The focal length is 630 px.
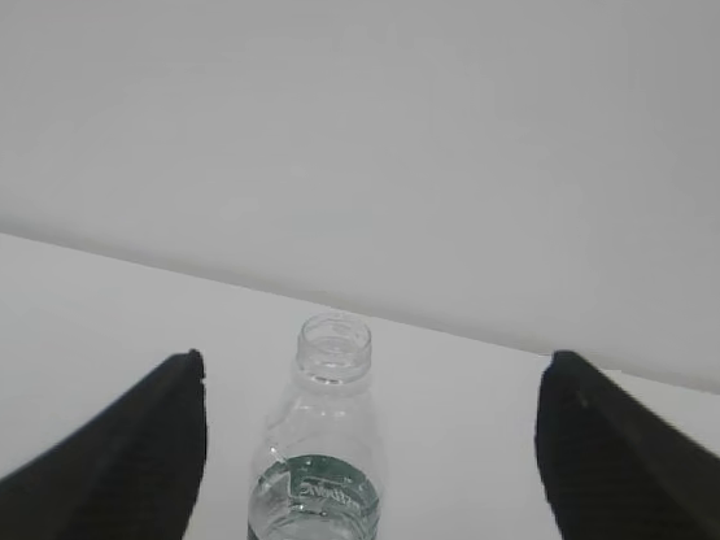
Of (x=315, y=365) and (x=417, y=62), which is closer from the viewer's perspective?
(x=315, y=365)

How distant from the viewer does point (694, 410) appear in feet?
1.673

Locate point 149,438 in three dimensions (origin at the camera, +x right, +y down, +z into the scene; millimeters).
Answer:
(-30, 24, 93)

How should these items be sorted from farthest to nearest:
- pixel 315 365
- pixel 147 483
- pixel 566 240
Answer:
pixel 566 240 > pixel 315 365 > pixel 147 483

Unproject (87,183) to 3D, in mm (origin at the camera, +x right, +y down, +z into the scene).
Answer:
(-251, -80, 595)

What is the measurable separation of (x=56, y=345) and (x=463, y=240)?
33.1 centimetres

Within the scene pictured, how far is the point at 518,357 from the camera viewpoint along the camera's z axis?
0.546m

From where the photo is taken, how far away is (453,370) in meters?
0.521

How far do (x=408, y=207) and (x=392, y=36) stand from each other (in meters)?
0.139

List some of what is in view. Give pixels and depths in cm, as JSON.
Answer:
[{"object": "bottle", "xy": [322, 475], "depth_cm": 26.2}]

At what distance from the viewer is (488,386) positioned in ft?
1.670

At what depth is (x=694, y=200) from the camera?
1.570 ft

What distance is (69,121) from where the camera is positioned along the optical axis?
56.6 centimetres

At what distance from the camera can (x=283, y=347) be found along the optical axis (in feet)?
1.714

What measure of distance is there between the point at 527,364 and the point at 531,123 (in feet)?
0.659

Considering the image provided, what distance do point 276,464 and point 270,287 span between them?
0.349 metres

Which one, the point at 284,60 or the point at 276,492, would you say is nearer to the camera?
the point at 276,492

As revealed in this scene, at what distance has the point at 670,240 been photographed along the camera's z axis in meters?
0.498
